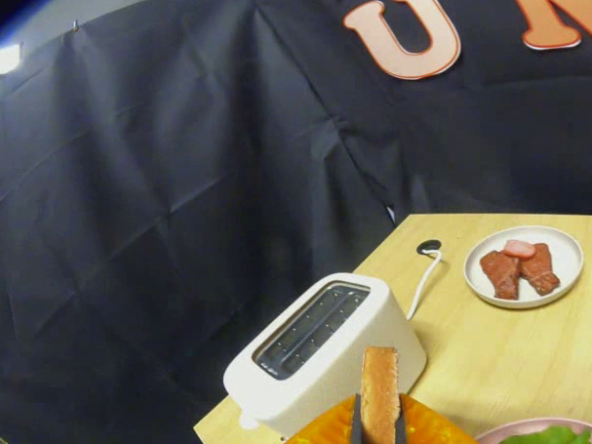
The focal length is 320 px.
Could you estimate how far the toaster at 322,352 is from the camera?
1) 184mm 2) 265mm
2)
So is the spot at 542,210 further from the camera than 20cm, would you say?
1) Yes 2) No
1)
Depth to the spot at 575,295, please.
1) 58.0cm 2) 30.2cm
2)
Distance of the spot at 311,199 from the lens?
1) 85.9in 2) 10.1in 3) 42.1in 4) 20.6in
3)
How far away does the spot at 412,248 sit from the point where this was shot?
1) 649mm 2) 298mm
1)
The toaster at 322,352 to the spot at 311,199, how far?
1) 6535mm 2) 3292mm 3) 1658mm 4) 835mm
4)
